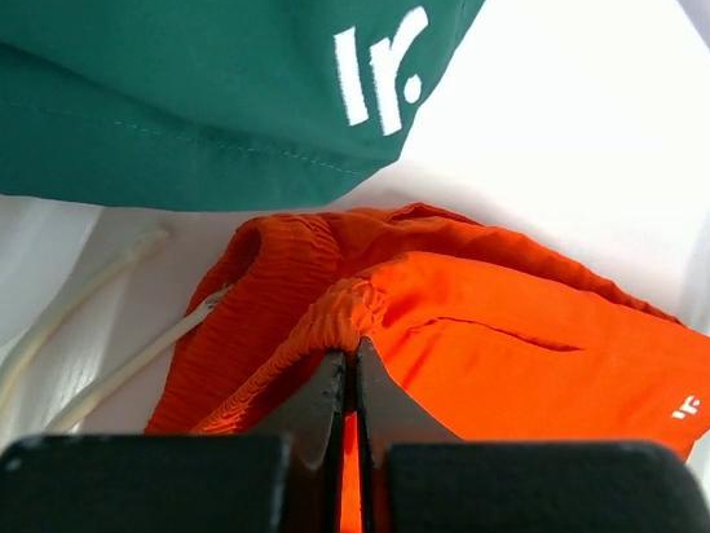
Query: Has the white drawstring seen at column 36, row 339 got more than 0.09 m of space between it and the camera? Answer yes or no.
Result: yes
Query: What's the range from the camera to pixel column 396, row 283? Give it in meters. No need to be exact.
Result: 0.20 m
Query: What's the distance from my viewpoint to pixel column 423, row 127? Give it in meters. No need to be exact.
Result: 0.28 m
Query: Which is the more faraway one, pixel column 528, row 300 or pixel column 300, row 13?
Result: pixel column 528, row 300
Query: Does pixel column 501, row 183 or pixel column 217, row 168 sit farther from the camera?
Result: pixel column 501, row 183
